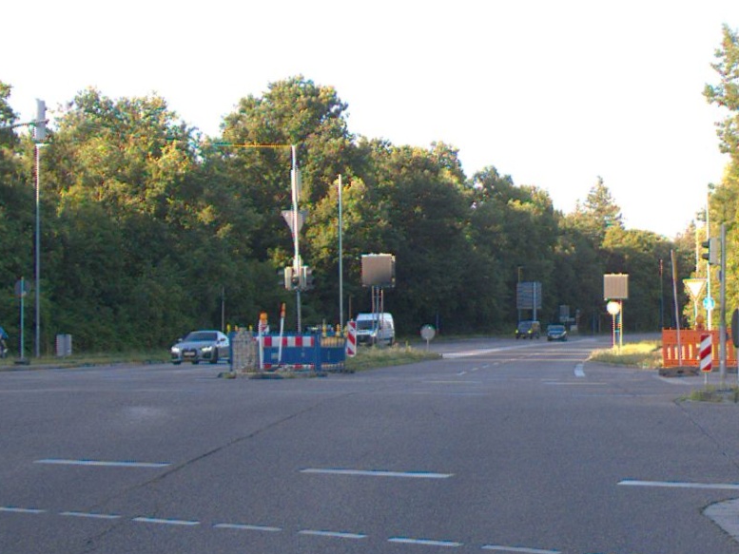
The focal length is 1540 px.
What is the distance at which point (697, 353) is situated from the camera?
3251 centimetres

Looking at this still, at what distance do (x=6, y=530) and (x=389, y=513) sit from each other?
2.66 m

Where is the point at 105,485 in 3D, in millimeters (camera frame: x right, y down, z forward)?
(-2283, 1730, 13618)

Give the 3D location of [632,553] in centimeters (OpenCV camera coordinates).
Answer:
(162, 162, 930)

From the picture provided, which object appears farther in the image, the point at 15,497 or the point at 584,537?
the point at 15,497

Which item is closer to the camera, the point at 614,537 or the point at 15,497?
the point at 614,537

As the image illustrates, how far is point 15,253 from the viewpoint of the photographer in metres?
82.0

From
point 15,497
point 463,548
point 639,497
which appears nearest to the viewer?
point 463,548

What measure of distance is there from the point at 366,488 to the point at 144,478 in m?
2.31

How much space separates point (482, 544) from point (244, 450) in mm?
6978

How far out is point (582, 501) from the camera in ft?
39.0

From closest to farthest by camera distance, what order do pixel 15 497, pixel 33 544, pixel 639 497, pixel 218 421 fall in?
pixel 33 544
pixel 639 497
pixel 15 497
pixel 218 421

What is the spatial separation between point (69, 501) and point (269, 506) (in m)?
1.74

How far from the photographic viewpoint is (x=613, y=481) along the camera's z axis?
13094mm

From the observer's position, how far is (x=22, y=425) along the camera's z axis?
818 inches

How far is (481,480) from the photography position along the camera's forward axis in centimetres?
1340

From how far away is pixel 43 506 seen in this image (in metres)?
12.1

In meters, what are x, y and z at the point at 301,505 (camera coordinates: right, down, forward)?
(-0.52, 1.67, 11.84)

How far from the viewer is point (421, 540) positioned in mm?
9990

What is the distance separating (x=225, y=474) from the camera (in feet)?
47.1

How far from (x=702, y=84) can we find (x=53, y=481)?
68.4m

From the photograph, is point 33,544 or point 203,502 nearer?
point 33,544

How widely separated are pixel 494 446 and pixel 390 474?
2701 millimetres
